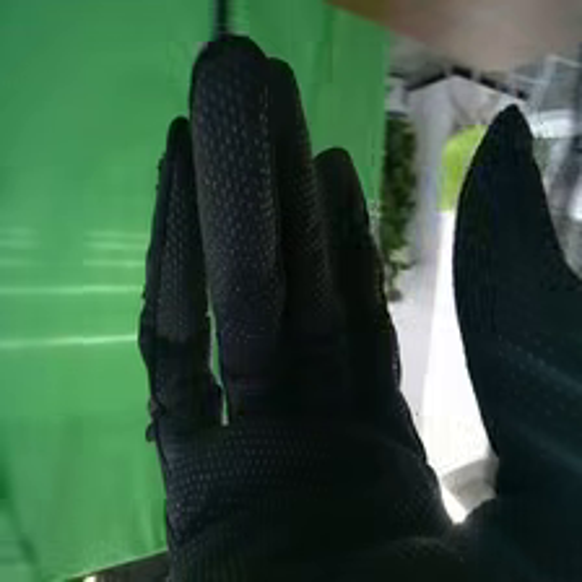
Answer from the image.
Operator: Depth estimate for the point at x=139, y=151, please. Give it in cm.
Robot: 106.1 cm
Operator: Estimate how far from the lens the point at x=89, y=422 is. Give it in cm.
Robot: 110.3 cm
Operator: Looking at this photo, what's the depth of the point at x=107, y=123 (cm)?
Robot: 101.6 cm
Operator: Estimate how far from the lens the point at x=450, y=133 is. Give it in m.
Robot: 2.781 m
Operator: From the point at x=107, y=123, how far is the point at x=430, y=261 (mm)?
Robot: 2867 mm
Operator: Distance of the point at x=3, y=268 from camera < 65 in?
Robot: Yes
